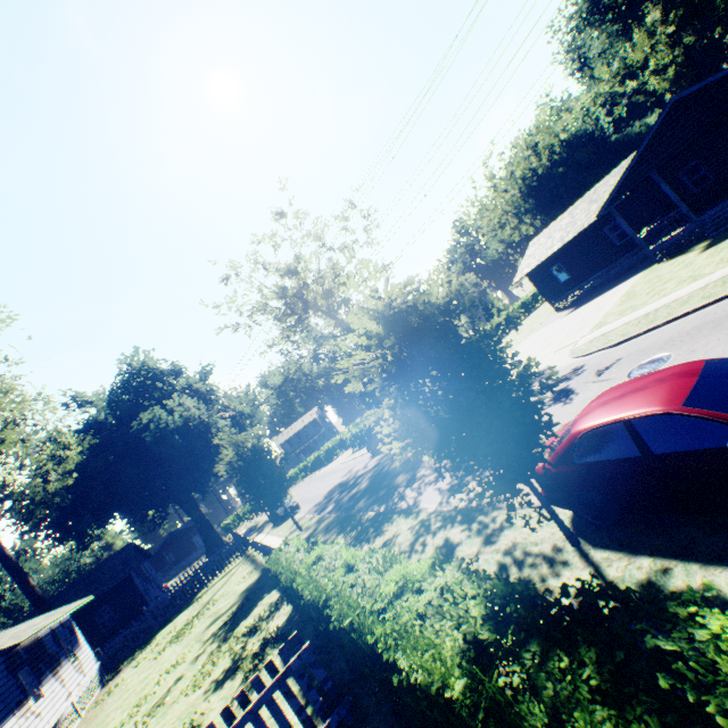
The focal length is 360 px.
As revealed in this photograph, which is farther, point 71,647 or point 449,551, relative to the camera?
point 71,647

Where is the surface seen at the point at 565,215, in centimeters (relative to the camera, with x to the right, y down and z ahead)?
(1775, -1305, 3200)

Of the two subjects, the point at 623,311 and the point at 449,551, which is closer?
the point at 449,551

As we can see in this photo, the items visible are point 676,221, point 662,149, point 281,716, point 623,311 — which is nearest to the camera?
point 281,716

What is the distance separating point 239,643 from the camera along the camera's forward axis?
12094 millimetres

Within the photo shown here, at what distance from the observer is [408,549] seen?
31.4 feet

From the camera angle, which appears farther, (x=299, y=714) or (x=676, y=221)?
(x=676, y=221)

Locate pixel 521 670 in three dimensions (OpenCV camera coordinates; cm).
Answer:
(107, 208, 247)

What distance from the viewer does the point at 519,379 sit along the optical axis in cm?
533

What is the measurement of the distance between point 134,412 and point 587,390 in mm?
48315

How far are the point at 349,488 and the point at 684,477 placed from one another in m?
21.4

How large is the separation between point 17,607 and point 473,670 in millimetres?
88488

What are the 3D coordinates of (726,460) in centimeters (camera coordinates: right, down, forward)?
(400, 106, 402)

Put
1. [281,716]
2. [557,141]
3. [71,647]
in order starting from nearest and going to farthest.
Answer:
[281,716] < [71,647] < [557,141]

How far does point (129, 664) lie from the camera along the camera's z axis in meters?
21.0

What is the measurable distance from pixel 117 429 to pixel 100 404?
6.99 meters

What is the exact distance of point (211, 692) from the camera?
10.2 meters

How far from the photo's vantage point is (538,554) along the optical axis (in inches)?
240

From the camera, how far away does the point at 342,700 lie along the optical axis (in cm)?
570

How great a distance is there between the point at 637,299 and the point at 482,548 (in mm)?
16144

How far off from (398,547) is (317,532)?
31.1 ft

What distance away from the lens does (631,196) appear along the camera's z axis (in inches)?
974

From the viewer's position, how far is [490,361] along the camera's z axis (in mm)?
5621
